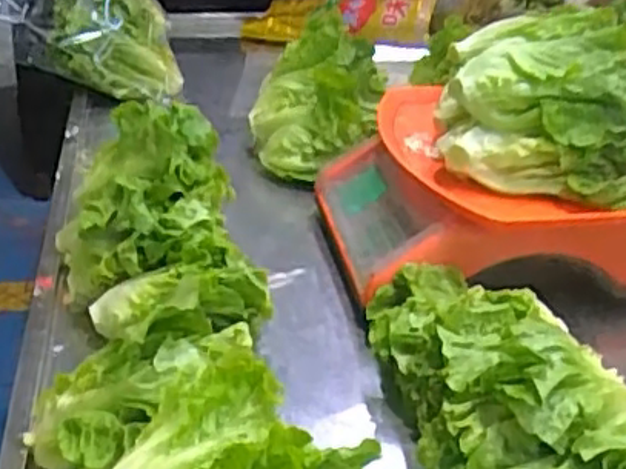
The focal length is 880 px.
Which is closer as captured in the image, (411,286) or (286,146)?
(411,286)

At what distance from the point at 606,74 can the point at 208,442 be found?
463 mm

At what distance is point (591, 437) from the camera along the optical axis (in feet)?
1.81

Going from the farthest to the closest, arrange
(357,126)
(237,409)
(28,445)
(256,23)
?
(256,23) > (357,126) > (28,445) > (237,409)

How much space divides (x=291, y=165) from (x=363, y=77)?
0.15m

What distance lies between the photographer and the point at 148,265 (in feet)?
2.48

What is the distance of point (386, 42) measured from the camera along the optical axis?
4.582 ft

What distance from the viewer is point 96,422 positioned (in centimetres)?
55.9

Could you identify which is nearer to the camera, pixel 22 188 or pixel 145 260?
pixel 145 260

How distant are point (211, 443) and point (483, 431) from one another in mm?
177

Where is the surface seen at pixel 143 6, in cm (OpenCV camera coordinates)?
(-24.8, -33.4, 127.8)

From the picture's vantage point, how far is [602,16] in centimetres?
81.7

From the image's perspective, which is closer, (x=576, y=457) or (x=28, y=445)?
(x=576, y=457)

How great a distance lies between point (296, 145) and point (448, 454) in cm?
54.7

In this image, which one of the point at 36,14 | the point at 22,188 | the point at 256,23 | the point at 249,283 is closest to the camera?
the point at 249,283

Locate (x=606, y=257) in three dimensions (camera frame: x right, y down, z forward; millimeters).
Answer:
(269, 21, 814)

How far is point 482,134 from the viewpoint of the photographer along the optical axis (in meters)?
0.79

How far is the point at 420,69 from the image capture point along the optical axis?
106.0 cm

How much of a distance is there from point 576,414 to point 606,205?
264 mm

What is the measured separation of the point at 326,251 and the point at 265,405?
43.9 cm

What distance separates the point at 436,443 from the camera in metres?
0.62

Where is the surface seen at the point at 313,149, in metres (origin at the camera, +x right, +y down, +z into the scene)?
(0.000, -0.100, 1.039)

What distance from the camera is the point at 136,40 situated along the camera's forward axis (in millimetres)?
1250
